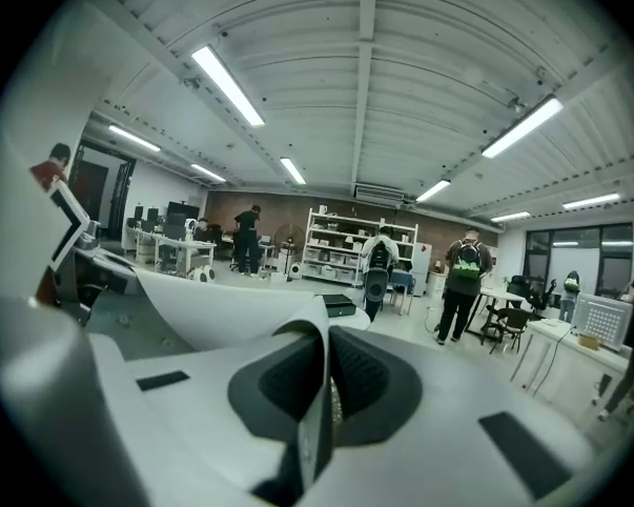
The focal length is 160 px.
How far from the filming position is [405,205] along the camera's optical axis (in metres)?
4.093

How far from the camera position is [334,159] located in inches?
118.26

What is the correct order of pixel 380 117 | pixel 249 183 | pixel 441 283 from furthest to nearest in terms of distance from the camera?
pixel 249 183
pixel 441 283
pixel 380 117

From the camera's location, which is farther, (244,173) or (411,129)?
(244,173)

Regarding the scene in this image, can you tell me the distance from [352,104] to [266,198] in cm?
410.2

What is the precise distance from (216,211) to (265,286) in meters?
4.115

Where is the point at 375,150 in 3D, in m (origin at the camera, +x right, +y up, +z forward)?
(1.032, 1.837, 2.406)

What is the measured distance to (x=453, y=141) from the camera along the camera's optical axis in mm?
1508

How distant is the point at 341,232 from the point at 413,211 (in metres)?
2.314

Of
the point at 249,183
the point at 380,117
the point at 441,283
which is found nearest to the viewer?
the point at 380,117

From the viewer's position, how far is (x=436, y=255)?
4.067 meters

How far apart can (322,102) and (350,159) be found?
1486mm

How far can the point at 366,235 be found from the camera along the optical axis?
14.135 ft

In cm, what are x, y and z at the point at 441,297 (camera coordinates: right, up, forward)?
(355.1, -130.2, 374.3)

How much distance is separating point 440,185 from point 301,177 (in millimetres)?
2902

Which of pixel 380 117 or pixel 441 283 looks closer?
pixel 380 117

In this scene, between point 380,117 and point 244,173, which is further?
point 244,173

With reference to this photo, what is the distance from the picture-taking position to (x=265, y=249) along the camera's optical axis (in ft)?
15.368

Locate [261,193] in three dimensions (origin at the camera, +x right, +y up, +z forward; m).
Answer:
(-1.904, 2.027, 5.039)

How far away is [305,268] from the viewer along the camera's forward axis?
4.382 metres

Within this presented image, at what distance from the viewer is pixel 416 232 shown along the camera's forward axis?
3.805m

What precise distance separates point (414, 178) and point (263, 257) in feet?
14.982

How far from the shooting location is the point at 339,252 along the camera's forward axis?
4.232 m
